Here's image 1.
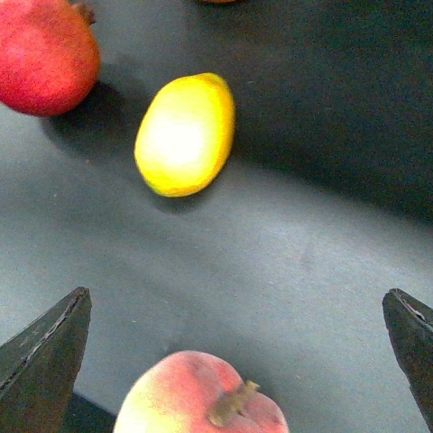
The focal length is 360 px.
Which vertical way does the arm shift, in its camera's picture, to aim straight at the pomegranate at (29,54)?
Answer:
Up, toward the pomegranate at (29,54).
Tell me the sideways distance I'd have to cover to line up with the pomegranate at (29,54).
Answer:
Close to 11.2cm left.
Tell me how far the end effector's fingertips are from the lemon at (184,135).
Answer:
About 12.5cm from the lemon at (184,135).
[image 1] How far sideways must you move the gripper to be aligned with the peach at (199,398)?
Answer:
It's 1.0cm left.
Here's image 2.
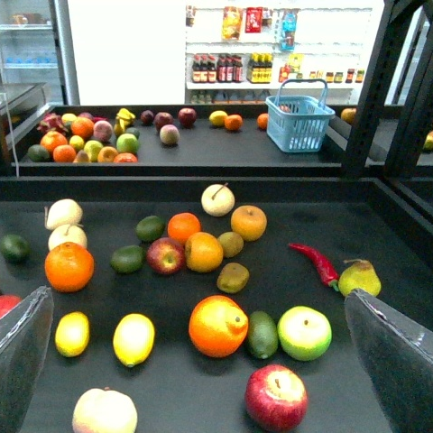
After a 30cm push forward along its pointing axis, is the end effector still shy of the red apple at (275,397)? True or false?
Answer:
False
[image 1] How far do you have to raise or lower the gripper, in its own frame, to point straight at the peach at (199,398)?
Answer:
7.4cm down.
